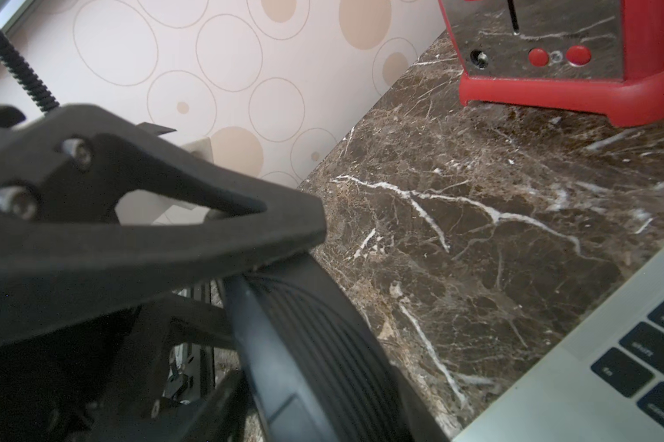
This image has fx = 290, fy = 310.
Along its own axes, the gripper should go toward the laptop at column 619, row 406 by 14.6 cm to the right and 5.0 cm down.
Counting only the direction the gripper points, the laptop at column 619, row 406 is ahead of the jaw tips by 2.5 cm.
